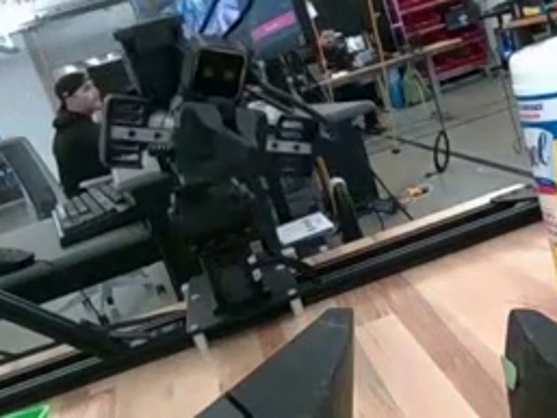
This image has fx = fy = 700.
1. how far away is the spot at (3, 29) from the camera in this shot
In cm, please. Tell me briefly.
The range from the camera to the spot at (3, 29) is 533.2 centimeters.
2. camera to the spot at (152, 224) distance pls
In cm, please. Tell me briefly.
The camera sees the spot at (152, 224) at a depth of 119.6 centimeters.
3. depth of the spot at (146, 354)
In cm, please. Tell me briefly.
From the lens, the spot at (146, 354) is about 75.8 centimeters away.
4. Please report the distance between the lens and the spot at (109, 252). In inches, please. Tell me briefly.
Relative to the camera, the spot at (109, 252) sits at a depth of 45.5 inches.
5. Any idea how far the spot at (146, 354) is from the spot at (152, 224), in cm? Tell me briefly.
Between the spot at (146, 354) and the spot at (152, 224), the distance is 46.1 centimeters.
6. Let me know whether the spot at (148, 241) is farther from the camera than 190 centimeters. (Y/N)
N
